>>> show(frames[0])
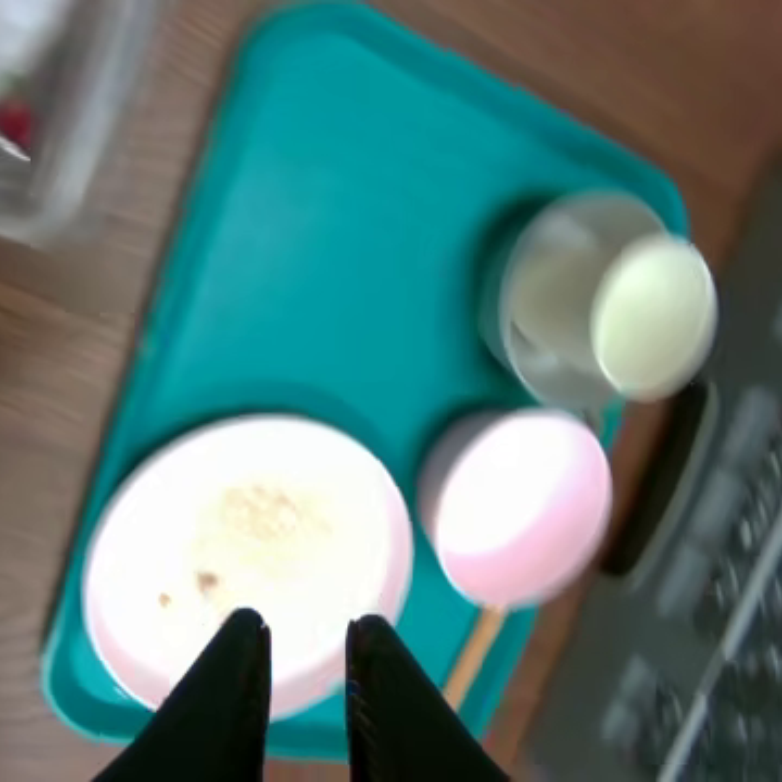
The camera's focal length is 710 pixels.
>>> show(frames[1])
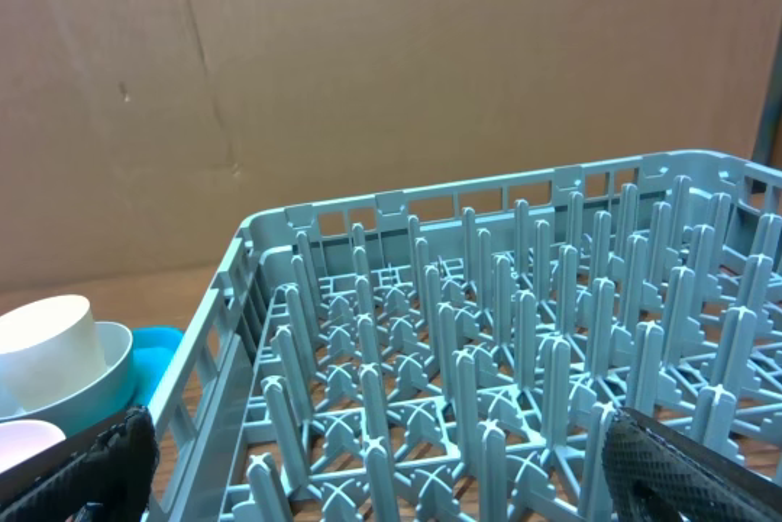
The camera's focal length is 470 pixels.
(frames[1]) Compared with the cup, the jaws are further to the right in the image.
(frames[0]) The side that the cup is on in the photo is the right.
